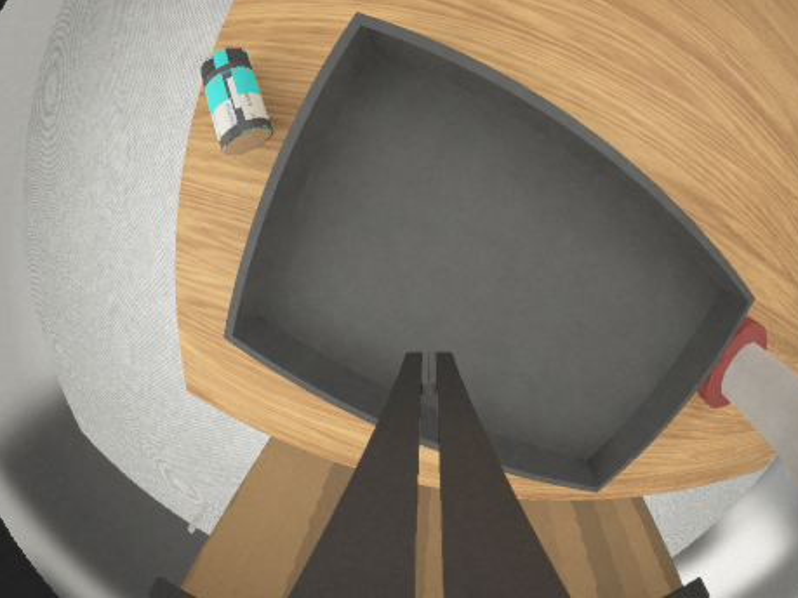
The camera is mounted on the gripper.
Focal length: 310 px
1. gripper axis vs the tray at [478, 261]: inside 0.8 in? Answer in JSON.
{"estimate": false}
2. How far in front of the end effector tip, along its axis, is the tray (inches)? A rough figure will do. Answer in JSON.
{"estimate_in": 2}
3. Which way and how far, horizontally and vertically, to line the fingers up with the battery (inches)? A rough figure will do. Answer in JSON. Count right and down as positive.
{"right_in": -4, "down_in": -5}
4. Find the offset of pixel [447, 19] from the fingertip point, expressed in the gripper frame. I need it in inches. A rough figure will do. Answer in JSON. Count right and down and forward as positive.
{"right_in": 0, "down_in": -7, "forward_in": 3}
